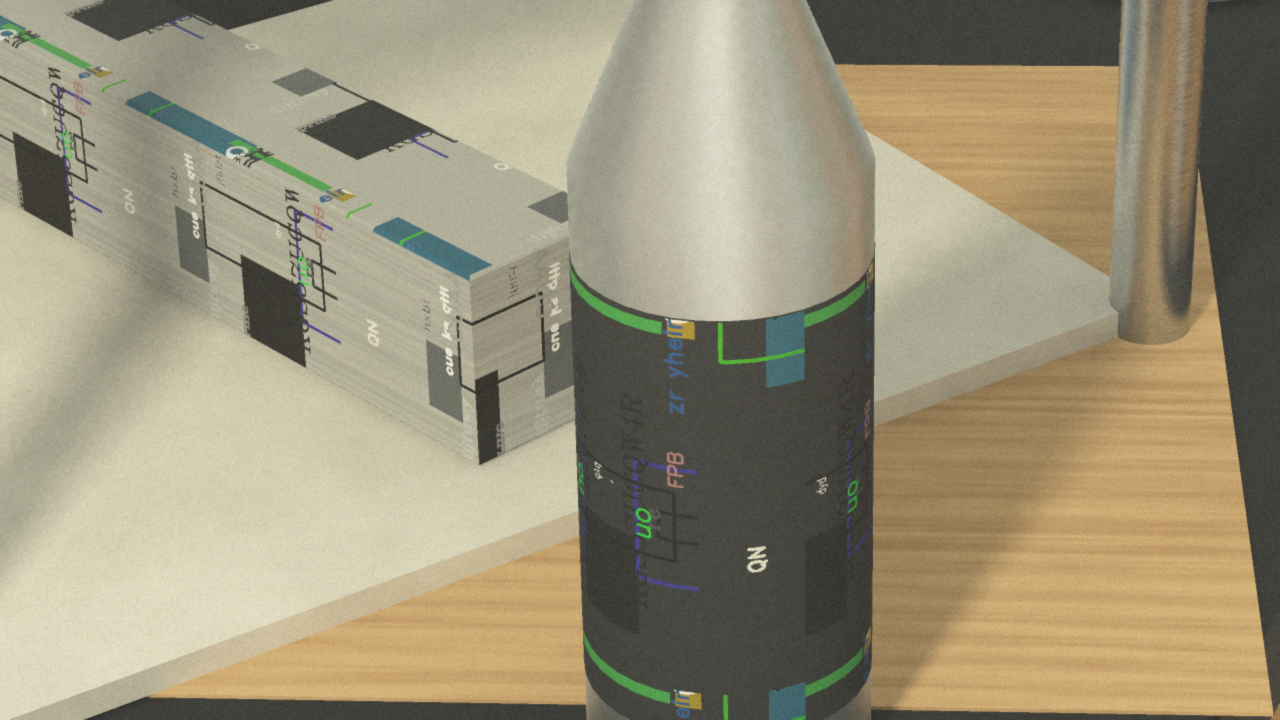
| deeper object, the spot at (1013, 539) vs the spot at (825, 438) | The spot at (1013, 539) |
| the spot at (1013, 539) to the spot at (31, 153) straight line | 0.254m |
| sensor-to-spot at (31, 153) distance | 0.885m |
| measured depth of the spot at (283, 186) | 0.811m |
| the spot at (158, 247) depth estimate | 0.858m |
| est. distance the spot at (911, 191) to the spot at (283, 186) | 0.162m |
